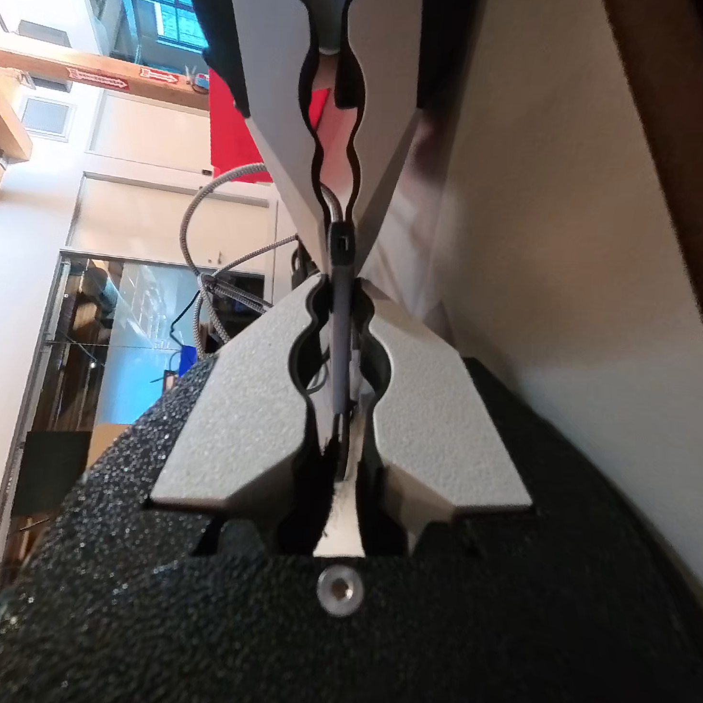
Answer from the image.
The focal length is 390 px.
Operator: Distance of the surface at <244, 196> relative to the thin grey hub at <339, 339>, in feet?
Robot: 16 ft
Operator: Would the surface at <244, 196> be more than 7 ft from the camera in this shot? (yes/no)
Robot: Yes
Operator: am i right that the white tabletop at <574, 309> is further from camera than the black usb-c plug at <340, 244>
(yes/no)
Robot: No
